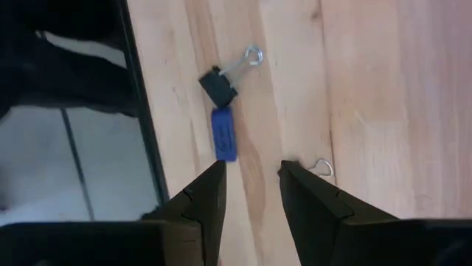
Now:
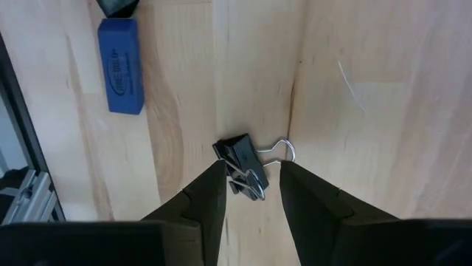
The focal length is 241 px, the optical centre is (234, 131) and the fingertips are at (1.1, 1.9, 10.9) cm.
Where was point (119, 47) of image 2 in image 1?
[223, 123]
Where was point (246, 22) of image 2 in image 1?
[295, 99]
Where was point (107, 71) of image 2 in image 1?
[216, 138]
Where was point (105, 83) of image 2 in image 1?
[214, 145]
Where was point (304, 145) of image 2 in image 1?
[345, 167]
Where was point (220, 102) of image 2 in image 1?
[285, 146]
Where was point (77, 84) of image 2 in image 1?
[195, 149]
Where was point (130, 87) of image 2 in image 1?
[230, 146]
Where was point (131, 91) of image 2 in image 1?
[230, 148]
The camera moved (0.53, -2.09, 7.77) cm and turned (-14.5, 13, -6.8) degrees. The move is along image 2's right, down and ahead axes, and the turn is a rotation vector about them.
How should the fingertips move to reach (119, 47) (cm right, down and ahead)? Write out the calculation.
Match in image 1: (223, 123)
Lens distortion: small
Without the rotation = (223, 123) rotated by (14.5, -13, 6.8) degrees = (170, 54)
Shift in x = 170 - 119 = 51 px
Pixels from centre = 170 - 234 = -64 px
Depth = (focal length * move right - pixels from centre * move ahead) / shift = (241 * 0.53 - (-64) * 7.77) / 51 = (127.73 - (-497.28)) / 51 = 625.01 / 51 = 12.3 cm
Right of the camera = (x - centre x) * depth / focal length = (119 - 234) * 12.3 / 241 = -5.9 cm
Down from the camera = (y - centre y) * depth / focal length = (47 - 131) * 12.3 / 241 = -4.3 cm
Offset = (right, down, depth) - fingertips = (-5.9, -4.3, 12.3) - (1.1, 1.9, 10.9) = (-7.0, -6.2, 1.4) cm
Between the fingers? no
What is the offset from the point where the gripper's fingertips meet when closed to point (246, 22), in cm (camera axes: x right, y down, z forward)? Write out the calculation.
Match in image 1: (295, 99)
Lens distortion: small
Without the rotation = (295, 99) rotated by (14.5, -13, 6.8) degrees = (248, 40)
Shift in y = 40 - 22 = 18 px
Pixels from centre = 40 - 131 = -91 px
Depth = (focal length * move down - pixels from centre * move ahead) / shift = (241 * (-2.09) - (-91) * 7.77) / 18 = (-503.69 - (-707.07)) / 18 = 203.38 / 18 = 11.3 cm
Right of the camera = (x - centre x) * depth / focal length = (246 - 234) * 11.3 / 241 = 0.6 cm
Down from the camera = (y - centre y) * depth / focal length = (22 - 131) * 11.3 / 241 = -5.1 cm
Offset = (right, down, depth) - fingertips = (0.6, -5.1, 11.3) - (1.1, 1.9, 10.9) = (-0.5, -7.0, 0.4) cm
Between the fingers? no
